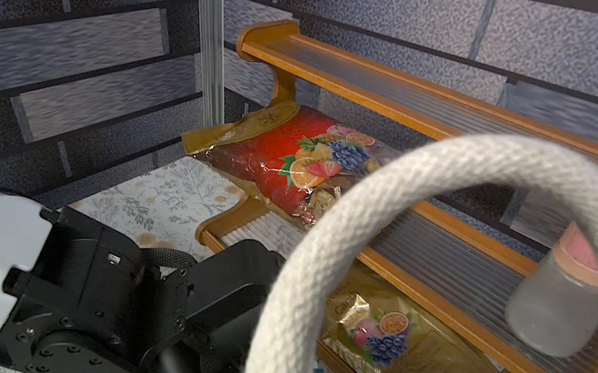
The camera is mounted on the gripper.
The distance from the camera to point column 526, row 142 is 8.5 centimetres.
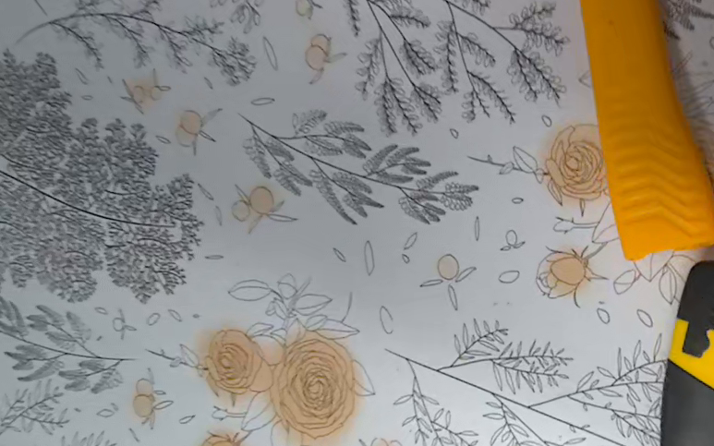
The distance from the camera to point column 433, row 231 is 25.0 centimetres.
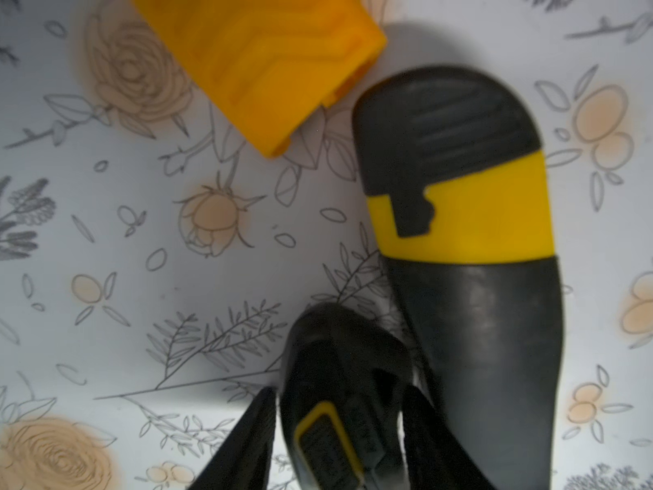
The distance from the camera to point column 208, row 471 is 6.3 centimetres.
